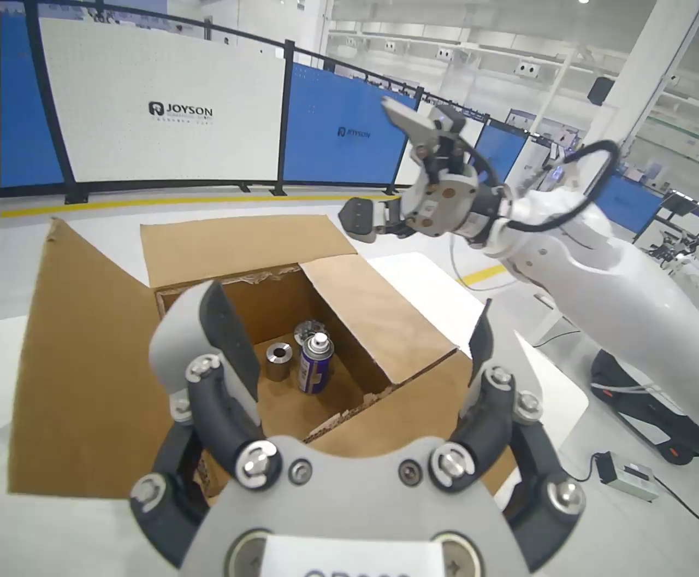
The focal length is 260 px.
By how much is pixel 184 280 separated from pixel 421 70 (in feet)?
24.159

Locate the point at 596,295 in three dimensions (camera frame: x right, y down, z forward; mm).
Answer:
(241, 8, 251)

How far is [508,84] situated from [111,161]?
23.199ft

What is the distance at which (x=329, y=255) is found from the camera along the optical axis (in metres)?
0.439

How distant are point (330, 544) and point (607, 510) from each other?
168.8 cm

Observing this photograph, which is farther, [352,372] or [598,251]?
[352,372]

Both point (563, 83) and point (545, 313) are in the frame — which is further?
point (563, 83)

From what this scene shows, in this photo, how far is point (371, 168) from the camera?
2974 millimetres

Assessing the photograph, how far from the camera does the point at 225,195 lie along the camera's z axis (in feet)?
7.229

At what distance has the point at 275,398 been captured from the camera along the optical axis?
0.396 meters

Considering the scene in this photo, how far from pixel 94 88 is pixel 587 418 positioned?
3.423m

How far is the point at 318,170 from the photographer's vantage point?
2.619 metres

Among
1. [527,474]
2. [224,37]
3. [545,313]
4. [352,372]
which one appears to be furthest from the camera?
[545,313]

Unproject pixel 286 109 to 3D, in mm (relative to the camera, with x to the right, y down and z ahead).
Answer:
(-589, -1489, 2111)

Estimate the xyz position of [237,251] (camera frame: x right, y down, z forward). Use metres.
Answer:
(-0.173, -0.054, 0.375)

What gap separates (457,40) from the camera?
516.5cm

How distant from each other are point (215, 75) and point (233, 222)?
80.67 inches

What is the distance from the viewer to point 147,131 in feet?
5.554

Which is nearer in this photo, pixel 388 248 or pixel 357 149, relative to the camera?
pixel 388 248

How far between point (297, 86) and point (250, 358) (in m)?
2.597

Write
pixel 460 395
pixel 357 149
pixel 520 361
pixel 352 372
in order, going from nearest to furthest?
1. pixel 520 361
2. pixel 460 395
3. pixel 352 372
4. pixel 357 149

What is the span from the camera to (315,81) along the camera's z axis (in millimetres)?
2097

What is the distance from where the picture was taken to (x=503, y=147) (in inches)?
156.87
